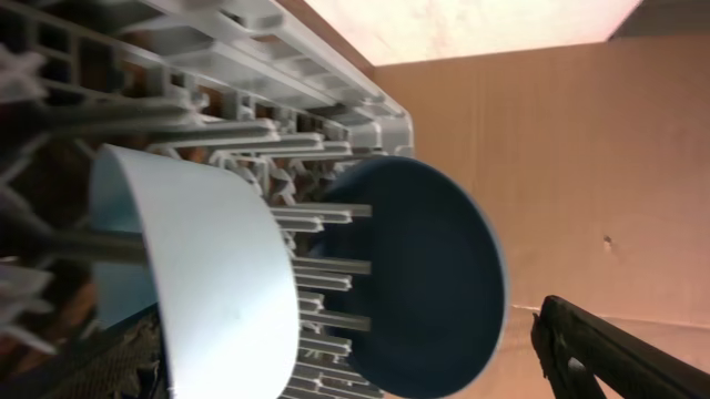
Prompt: If you measured from the camera, would the point at <85, 266> or the point at <158, 57> be closer?
Response: the point at <85, 266>

Prompt: Compute the norm of the vector from the point at <239, 280> to the point at <411, 356>.
Response: around 25.1 centimeters

Prompt: If I drew a straight line from the point at <222, 69> to the point at <673, 174>, how long would it be?
Response: around 58.8 centimeters

Prompt: From where this photo was taken, how far away is the point at <239, 280>?
Response: around 10.3 centimeters

Prompt: In this image, which is closer: the point at <677, 55> or the point at <411, 356>?
Response: the point at <411, 356>

